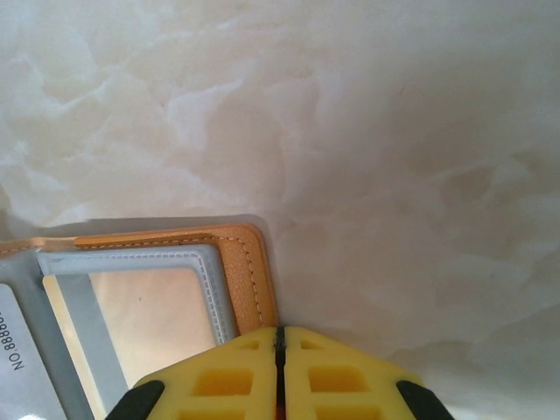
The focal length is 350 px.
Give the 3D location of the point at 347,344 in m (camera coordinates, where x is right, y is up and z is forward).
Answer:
(0.018, -0.034, 0.089)

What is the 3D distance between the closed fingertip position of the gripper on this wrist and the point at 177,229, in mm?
42

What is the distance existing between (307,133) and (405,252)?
0.035 m

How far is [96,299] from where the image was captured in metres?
0.110

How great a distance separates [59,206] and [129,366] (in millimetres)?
57

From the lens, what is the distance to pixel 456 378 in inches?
3.24

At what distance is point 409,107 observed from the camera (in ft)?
0.225

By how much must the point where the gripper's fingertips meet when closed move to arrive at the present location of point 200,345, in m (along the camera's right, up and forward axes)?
(-0.024, -0.004, 0.009)

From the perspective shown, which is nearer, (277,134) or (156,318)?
(277,134)

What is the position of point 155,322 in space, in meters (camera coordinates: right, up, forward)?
(-0.038, -0.033, 0.105)

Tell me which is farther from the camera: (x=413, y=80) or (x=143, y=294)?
(x=143, y=294)

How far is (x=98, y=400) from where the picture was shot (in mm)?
119

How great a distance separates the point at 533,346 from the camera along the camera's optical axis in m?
0.074

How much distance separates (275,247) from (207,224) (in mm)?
19

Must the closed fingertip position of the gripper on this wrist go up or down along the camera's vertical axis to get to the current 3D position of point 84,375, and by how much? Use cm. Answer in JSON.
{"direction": "down", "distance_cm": 2.0}

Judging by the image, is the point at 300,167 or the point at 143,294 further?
the point at 143,294

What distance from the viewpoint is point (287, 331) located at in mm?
85

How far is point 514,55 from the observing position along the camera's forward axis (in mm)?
61

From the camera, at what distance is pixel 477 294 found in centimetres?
7.5

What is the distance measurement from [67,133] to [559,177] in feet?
0.391

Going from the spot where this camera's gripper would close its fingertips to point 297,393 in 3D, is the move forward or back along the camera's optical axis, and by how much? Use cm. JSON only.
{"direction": "back", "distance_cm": 3.3}

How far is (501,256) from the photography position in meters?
0.071

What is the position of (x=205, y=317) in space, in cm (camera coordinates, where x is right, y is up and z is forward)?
(-2.1, -3.0, 9.8)

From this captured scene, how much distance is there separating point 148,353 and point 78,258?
37mm

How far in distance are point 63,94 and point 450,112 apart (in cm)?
9.8
